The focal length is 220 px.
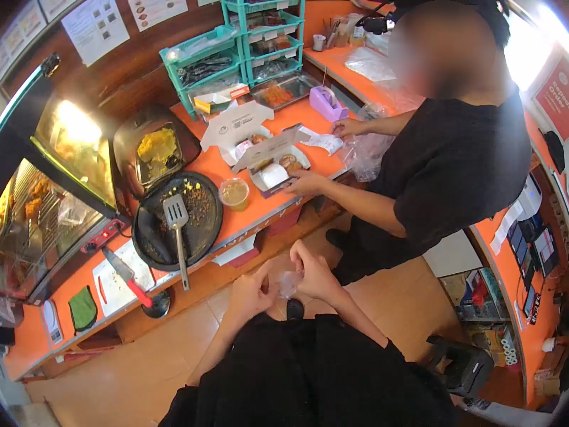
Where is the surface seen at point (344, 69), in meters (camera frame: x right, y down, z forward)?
(0.379, -0.916, 1.127)

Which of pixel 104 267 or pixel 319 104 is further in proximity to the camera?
pixel 319 104

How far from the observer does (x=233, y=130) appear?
73.1cm

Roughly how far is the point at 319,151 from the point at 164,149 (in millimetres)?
635

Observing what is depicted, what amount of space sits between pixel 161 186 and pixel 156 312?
2.969 feet

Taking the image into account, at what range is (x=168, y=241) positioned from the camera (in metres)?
0.634

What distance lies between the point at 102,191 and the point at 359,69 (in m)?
1.206

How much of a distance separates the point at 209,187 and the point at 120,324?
1.215 m

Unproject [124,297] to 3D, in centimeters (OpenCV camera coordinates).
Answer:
(-56.4, 29.2, 57.6)

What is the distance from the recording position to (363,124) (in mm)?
674

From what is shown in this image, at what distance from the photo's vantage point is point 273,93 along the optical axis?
89.5 centimetres

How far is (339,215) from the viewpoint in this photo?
131.2 centimetres

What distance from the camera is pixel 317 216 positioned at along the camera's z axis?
1.457 m

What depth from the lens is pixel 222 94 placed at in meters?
0.801

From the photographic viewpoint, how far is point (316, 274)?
39.1cm

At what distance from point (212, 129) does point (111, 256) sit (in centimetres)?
62.0

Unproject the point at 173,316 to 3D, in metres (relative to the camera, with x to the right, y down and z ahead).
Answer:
(-0.712, 0.652, 1.158)

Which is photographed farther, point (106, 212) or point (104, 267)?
point (106, 212)

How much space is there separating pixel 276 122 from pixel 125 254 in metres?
0.794

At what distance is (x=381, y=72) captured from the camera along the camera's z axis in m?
0.808
